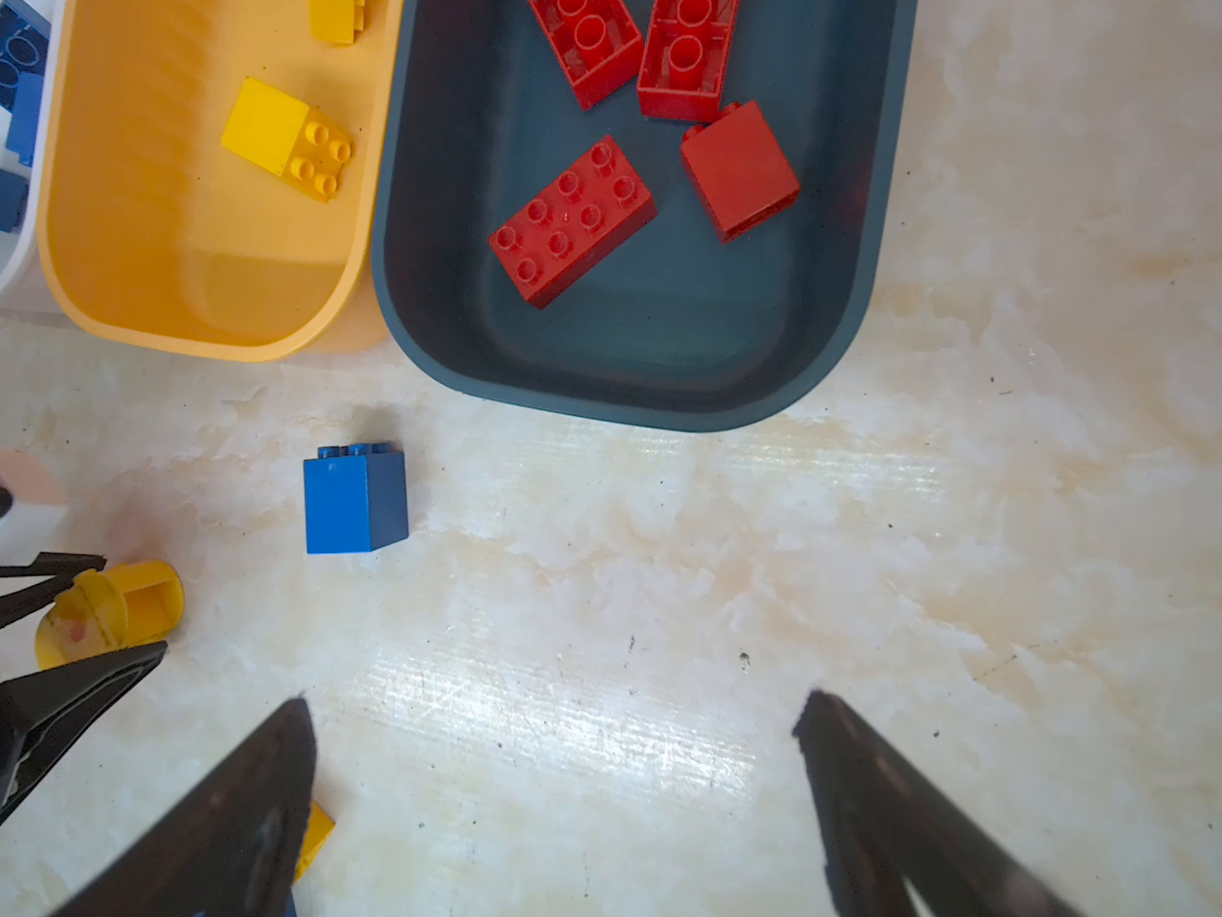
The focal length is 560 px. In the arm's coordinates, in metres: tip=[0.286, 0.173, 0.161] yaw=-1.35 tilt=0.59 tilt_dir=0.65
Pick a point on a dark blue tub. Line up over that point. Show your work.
Dark blue tub: pixel (697, 334)
Where the gripper would land: (646, 558)
Offset right in the picture ≈ 0.023 m
Offset up in the picture ≈ 0.088 m
Picture right, in the arm's axes = (cos(yaw), sin(yaw)) = (cos(-1.35), sin(-1.35)) = (0.219, -0.976)
Picture up, in the arm's axes = (-sin(yaw), cos(yaw)) = (0.976, 0.219)
Move = offset right · picture right + offset up · picture up = 0.023 · (0.219, -0.976) + 0.088 · (0.976, 0.219) = (0.091, -0.003) m
Target = tip + move = (0.286, 0.173) + (0.091, -0.003) = (0.377, 0.170) m
Length of the move = √(0.091² + (-0.003)²) = 0.091 m
Lined up already (within 0.02 m)? 0.091 ≥ 0.02, so no
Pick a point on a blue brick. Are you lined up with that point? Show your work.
Blue brick: pixel (357, 515)
Where the gripper would land: (646, 558)
Offset right in the picture ≈ -0.118 m
Offset up in the picture ≈ 0.017 m
Picture right, in the arm's axes = (cos(yaw), sin(yaw)) = (cos(-1.35), sin(-1.35)) = (0.219, -0.976)
Picture up, in the arm's axes = (-sin(yaw), cos(yaw)) = (0.976, 0.219)
Move = offset right · picture right + offset up · picture up = -0.118 · (0.219, -0.976) + 0.017 · (0.976, 0.219) = (-0.009, 0.119) m
Target = tip + move = (0.286, 0.173) + (-0.009, 0.119) = (0.277, 0.292) m
Length of the move = √((-0.009)² + 0.119²) = 0.119 m
Lined up (within 0.02 m)? 0.119 ≥ 0.02, so no
